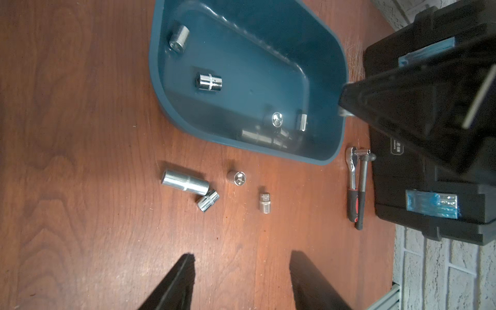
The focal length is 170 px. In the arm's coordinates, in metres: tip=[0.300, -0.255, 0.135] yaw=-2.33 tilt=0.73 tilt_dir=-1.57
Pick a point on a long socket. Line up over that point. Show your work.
Long socket: pixel (185, 182)
Spot straight below the gripper: (186, 204)
Error right in the picture ≈ -0.006 m
Error up in the picture ≈ 0.026 m
Picture right, in the arm's axes = (cos(yaw), sin(yaw)) = (cos(-2.33), sin(-2.33)) = (-0.688, -0.725)
Picture up, in the arm's axes = (-sin(yaw), cos(yaw)) = (0.725, -0.688)
Move = error right × picture right + error up × picture up = -0.006 × (-0.688, -0.725) + 0.026 × (0.725, -0.688) = (0.023, -0.014) m
New position = tip + move = (0.300, -0.255) + (0.023, -0.014) = (0.323, -0.269) m
Distance to move = √(0.023² + (-0.014)²) = 0.027 m
Lined up before moving (within 0.02 m)? 0.027 ≥ 0.02, so no
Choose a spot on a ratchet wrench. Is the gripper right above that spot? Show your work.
Ratchet wrench: pixel (353, 182)
Spot straight below the gripper: (186, 204)
Error right in the picture ≈ 0.349 m
Error up in the picture ≈ 0.001 m
Picture right, in the arm's axes = (cos(yaw), sin(yaw)) = (cos(-2.33), sin(-2.33)) = (-0.688, -0.725)
Picture up, in the arm's axes = (-sin(yaw), cos(yaw)) = (0.725, -0.688)
Move = error right × picture right + error up × picture up = 0.349 × (-0.688, -0.725) + 0.001 × (0.725, -0.688) = (-0.239, -0.254) m
New position = tip + move = (0.300, -0.255) + (-0.239, -0.254) = (0.061, -0.509) m
Distance to move = √((-0.239)² + (-0.254)²) = 0.349 m
Lined up (within 0.02 m)? 0.349 ≥ 0.02, so no
